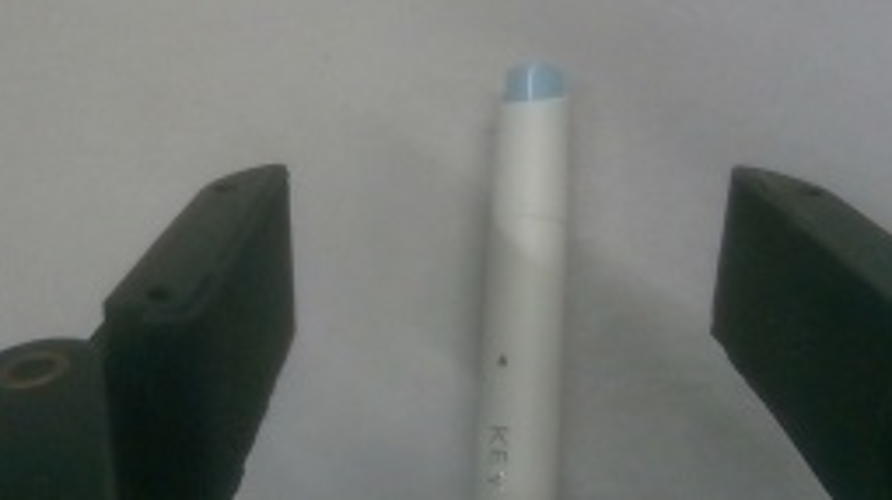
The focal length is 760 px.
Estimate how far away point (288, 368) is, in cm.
13.1
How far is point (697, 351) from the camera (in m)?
0.127
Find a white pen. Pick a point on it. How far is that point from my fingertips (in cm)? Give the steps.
Where the fingertips would meet: at (495, 209), depth ≈ 11.2 cm
White pen: at (519, 337), depth ≈ 12.1 cm
Forward = object depth - fingertip depth = 12.1 - 11.2 = 0.9 cm
Right of the fingertips ≈ 0.5 cm
Down from the fingertips ≈ 2.1 cm
Distance = sqrt(forward^2 + right^2 + down^2) = sqrt(0.9^2 + 0.5^2 + 2.1^2) = 2.3 cm
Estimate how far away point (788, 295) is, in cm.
8.2
